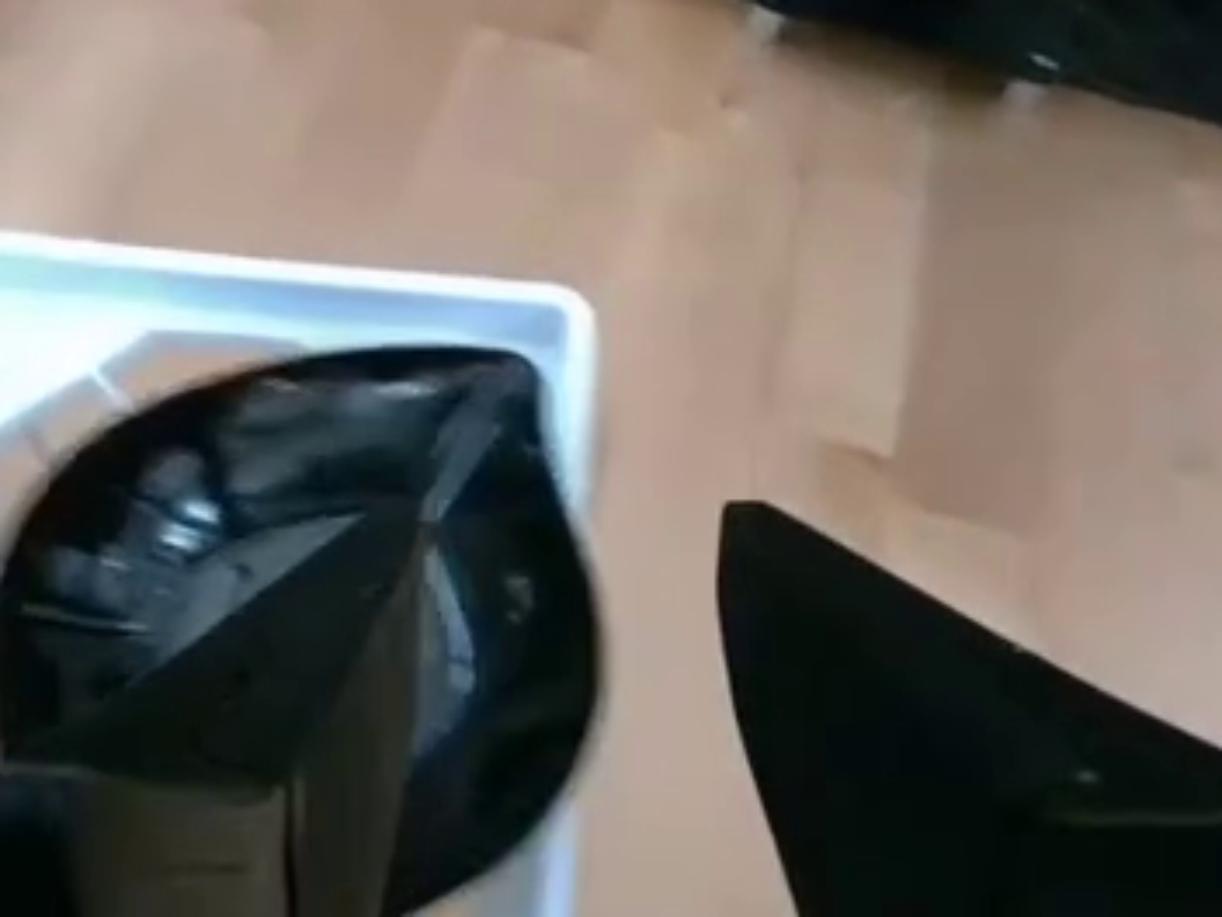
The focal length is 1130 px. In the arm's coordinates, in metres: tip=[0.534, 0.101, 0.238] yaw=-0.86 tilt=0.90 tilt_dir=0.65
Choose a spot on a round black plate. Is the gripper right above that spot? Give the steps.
Round black plate: at (508, 679)
Spot straight below the gripper: (489, 714)
Error right in the picture ≈ 0.003 m
Error up in the picture ≈ 0.004 m
Picture right, in the arm's axes = (cos(yaw), sin(yaw)) = (cos(-0.86), sin(-0.86)) = (0.652, -0.758)
Picture up, in the arm's axes = (-sin(yaw), cos(yaw)) = (0.758, 0.652)
Move = error right × picture right + error up × picture up = 0.003 × (0.652, -0.758) + 0.004 × (0.758, 0.652) = (0.005, 0.000) m
Goal = tip + move = (0.534, 0.101) + (0.005, 0.000) = (0.539, 0.101) m
Length of the move = √(0.005² + 0.000²) = 0.005 m
Lined up (within 0.02 m)? 0.005 < 0.02, so yes
